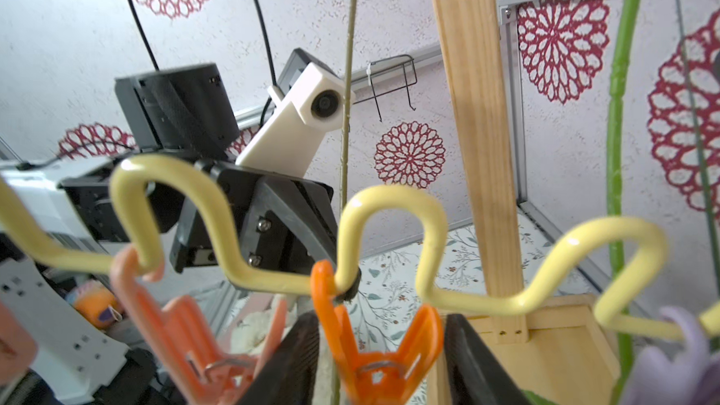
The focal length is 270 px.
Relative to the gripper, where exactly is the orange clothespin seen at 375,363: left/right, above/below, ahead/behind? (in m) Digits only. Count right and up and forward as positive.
(-0.002, -0.001, -0.010)

